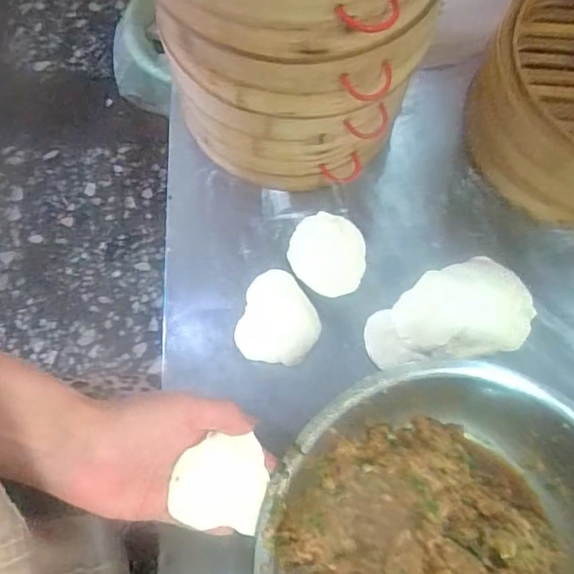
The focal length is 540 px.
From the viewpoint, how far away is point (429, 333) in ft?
1.550

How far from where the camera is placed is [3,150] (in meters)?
1.512

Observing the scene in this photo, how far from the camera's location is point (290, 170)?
1.602 ft

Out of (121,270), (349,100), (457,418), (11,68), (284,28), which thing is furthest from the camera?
(11,68)

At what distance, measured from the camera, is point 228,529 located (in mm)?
351

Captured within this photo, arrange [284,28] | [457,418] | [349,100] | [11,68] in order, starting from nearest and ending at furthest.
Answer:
[284,28] → [349,100] → [457,418] → [11,68]

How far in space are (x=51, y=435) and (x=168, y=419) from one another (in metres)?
0.062

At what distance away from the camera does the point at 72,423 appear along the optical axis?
28.9 cm

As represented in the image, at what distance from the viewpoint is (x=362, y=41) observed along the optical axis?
34.0 centimetres

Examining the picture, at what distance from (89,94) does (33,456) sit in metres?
1.471

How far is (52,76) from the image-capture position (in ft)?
5.122

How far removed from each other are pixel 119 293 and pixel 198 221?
2.927 feet

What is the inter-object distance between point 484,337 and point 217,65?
0.312m

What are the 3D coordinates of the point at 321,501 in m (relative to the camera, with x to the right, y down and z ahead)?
(0.023, 0.141, 0.353)

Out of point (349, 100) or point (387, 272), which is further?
point (387, 272)

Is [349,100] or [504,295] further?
[504,295]

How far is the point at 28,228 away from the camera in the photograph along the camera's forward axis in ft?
4.606

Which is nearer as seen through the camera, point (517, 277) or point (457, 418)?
point (457, 418)

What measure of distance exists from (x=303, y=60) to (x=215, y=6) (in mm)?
63

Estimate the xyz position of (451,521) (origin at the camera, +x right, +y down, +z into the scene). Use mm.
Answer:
(120, 170, 389)

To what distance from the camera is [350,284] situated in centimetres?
49.6

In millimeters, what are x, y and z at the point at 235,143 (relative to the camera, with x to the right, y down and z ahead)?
(-45, -126, 474)

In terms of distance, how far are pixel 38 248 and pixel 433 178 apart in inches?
45.74
